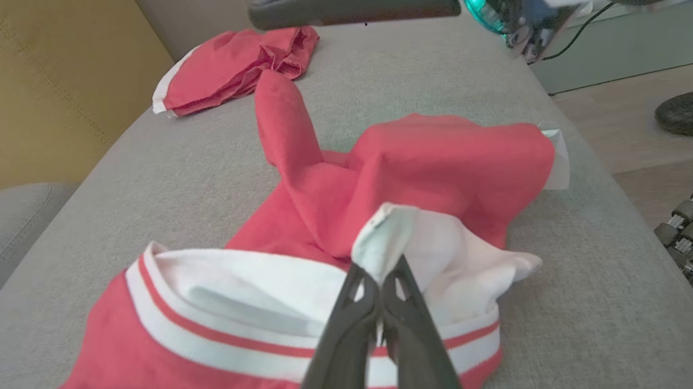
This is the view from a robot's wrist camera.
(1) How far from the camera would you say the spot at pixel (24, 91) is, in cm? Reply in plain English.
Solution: The depth of the spot at pixel (24, 91) is 50.4 centimeters.
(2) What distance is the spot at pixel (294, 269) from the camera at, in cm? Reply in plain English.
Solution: From the look of it, the spot at pixel (294, 269) is 11.1 centimeters from the camera.
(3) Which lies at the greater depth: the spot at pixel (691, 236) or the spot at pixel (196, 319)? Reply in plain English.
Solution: Checking the spot at pixel (691, 236) against the spot at pixel (196, 319), the farther from the camera turns out to be the spot at pixel (691, 236).
